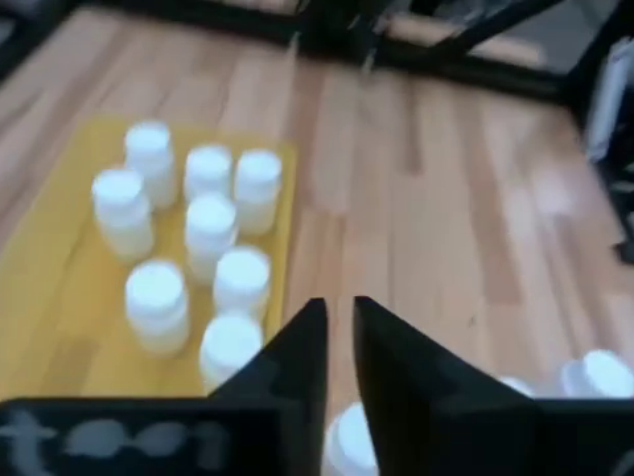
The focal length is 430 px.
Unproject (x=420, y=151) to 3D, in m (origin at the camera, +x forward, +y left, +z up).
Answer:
(0.521, -0.125, 0.104)

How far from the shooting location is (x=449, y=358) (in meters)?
0.071

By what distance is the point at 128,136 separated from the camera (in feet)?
1.131

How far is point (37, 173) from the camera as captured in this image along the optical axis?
0.395 meters

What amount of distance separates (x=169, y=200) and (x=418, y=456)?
35.9cm

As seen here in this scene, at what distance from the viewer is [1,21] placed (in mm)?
499

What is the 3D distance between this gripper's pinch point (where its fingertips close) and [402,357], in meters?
0.039

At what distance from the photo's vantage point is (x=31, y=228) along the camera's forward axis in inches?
11.41

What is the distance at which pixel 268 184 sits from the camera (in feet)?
1.122

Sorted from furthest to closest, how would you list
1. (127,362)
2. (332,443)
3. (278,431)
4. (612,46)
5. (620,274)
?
(612,46)
(620,274)
(127,362)
(332,443)
(278,431)

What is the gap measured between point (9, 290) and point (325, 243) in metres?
0.251

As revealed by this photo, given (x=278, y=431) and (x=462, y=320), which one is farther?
(x=462, y=320)

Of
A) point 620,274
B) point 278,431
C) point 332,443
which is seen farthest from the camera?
point 620,274

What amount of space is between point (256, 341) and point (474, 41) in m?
0.543

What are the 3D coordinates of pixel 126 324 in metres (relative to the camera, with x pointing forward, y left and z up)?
(0.322, 0.147, -0.066)

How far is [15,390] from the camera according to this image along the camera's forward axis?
0.917ft

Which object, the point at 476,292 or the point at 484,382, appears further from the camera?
the point at 476,292

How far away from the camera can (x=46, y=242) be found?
314mm

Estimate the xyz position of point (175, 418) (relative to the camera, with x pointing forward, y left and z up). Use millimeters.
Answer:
(33, 11, -14)

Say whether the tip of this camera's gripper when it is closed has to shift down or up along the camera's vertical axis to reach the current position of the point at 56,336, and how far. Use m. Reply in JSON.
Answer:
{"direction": "down", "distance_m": 0.052}

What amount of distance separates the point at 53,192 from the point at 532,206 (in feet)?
1.577

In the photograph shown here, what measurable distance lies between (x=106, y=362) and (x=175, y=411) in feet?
1.028

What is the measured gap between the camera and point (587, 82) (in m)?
0.617

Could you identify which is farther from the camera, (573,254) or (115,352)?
(573,254)

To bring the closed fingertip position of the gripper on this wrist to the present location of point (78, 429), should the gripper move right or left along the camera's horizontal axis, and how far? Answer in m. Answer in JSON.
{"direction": "left", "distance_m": 0.026}

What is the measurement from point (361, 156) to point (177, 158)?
0.675 ft

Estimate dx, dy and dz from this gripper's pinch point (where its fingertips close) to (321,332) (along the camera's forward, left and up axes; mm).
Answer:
(-25, 6, 1)
